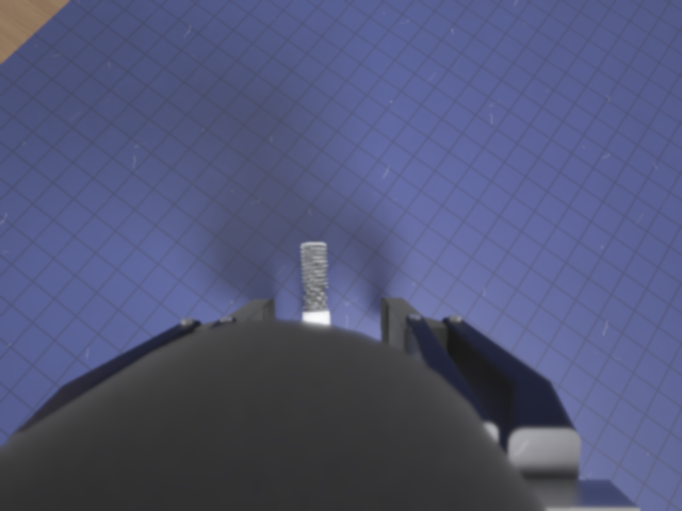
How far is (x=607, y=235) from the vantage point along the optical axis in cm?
18.8

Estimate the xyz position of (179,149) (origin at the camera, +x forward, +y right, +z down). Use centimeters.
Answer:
(18.6, -10.7, -7.0)

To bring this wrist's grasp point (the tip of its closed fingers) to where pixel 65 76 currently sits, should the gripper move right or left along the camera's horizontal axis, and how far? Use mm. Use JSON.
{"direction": "left", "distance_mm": 180}

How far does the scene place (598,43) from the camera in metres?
0.210

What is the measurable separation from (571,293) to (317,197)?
0.581 ft

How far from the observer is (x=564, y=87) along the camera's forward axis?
0.203 meters

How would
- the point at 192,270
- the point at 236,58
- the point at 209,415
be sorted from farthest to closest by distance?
the point at 236,58 > the point at 192,270 > the point at 209,415

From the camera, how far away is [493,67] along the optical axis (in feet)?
0.668

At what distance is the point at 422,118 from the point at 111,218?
216 millimetres

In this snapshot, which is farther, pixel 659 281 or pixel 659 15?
pixel 659 15

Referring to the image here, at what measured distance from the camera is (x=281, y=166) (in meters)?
0.187

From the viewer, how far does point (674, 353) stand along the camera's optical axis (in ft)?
0.586

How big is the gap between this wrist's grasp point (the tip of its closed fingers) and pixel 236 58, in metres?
0.191

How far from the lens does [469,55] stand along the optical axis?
0.670ft

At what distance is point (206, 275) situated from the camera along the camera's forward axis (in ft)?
0.573

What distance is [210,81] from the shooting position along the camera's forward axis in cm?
19.4

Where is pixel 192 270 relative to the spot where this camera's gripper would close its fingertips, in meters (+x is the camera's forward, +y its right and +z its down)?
(0.020, -0.086, -0.026)

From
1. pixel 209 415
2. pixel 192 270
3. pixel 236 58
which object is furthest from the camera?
pixel 236 58

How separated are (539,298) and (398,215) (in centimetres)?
10.5

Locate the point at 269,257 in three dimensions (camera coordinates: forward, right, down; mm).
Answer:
(178, -46, 1)

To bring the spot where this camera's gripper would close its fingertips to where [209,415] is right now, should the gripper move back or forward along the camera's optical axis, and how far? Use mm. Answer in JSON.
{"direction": "back", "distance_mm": 136}

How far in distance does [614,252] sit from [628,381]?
0.082 metres

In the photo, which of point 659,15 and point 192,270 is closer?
point 192,270

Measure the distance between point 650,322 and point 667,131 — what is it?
138 mm

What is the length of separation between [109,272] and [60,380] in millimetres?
67

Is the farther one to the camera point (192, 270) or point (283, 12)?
point (283, 12)

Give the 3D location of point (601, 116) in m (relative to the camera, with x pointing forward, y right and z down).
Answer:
(0.201, 0.187, -0.100)
